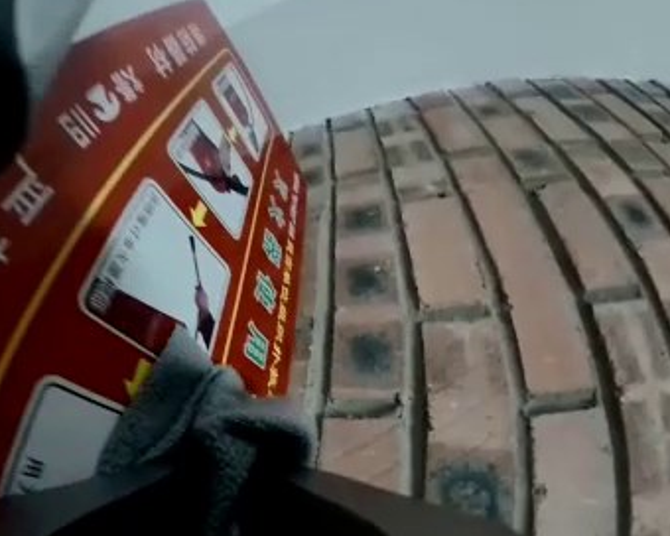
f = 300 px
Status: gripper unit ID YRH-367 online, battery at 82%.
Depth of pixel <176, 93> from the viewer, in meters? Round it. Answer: I'd estimate 0.12 metres.
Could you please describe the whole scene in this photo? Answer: A red panel with Chinese-style characters, small pictures and yellow arrows stands on the left, with a piece of grey cloth in front of its lower part. Brickwork fills the right side, and a plain pale surface is visible above it. Dark shapes, probably parts of the gripper, show at the bottom and left edges.
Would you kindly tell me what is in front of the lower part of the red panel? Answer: A piece of grey cloth is in front of the lower part of the red panel.
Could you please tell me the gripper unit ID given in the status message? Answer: YRH-367
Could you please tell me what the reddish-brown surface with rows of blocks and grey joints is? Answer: It is brickwork.
